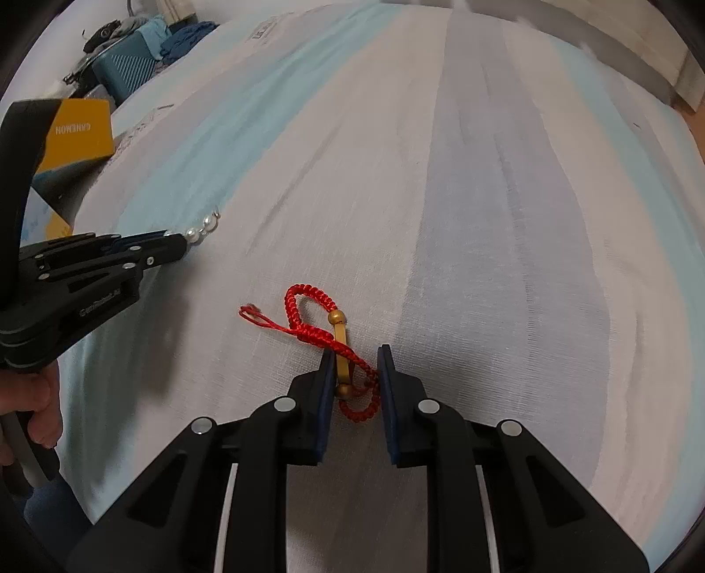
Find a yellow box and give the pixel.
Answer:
(82, 130)

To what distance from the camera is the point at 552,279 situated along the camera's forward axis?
0.144m

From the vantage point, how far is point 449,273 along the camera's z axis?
149 mm

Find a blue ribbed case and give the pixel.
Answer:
(128, 71)

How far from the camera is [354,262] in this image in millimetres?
155

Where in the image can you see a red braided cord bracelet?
(309,300)

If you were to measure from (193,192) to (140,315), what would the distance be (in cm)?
11.6

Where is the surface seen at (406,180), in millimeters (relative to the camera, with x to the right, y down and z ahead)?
(33, -77, 183)

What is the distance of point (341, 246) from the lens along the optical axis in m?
0.161

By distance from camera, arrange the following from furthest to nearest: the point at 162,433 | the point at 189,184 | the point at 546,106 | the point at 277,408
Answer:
the point at 546,106
the point at 189,184
the point at 162,433
the point at 277,408

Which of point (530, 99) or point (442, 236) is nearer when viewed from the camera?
point (442, 236)

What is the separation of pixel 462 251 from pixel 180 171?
0.272m

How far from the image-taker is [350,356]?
0.395 ft

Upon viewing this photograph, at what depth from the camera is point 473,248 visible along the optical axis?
0.156m

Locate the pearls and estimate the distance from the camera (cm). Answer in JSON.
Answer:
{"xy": [207, 227], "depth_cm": 17.5}

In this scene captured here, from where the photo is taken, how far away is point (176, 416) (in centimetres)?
12.2

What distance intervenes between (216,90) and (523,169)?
46.6 centimetres

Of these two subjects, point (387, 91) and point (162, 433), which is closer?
point (162, 433)

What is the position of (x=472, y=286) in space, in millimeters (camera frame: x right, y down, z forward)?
(64, 0, 145)

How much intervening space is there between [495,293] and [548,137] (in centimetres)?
23.1

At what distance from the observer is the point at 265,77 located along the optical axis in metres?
0.314
